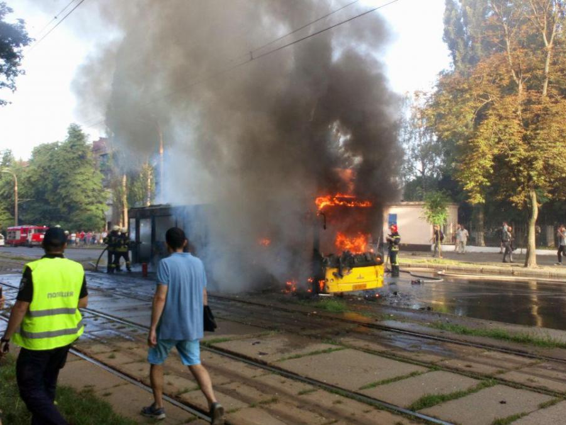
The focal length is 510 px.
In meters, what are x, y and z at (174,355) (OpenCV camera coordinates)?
(-1.33, 1.75, 6.11)

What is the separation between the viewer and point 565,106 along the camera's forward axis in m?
17.7

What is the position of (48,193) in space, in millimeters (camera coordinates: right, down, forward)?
(-22761, -1839, 47667)

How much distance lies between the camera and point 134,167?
79.8 feet

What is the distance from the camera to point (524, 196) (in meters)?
18.5

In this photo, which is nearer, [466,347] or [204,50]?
[466,347]

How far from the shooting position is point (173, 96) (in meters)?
15.9

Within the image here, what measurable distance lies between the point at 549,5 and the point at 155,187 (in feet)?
60.6

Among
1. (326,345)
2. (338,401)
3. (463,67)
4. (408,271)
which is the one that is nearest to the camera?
(338,401)

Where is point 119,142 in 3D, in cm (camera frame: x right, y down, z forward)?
(-634, -272, 1926)

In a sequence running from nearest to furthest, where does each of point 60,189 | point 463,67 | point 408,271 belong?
1. point 408,271
2. point 463,67
3. point 60,189

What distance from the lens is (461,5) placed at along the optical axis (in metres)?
41.5

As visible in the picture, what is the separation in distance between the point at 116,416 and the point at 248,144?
965 centimetres

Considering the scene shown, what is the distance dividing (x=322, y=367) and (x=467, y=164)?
47.0 feet

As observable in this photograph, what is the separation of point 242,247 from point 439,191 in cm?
1586

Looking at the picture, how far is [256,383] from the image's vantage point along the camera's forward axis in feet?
16.5

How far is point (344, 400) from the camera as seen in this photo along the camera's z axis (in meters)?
4.56

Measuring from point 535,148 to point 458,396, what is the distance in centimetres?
1485

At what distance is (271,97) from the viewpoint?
13192 millimetres

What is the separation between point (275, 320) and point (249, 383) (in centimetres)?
328

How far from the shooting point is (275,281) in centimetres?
1213

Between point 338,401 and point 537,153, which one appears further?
point 537,153

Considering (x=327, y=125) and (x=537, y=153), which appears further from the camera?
(x=537, y=153)
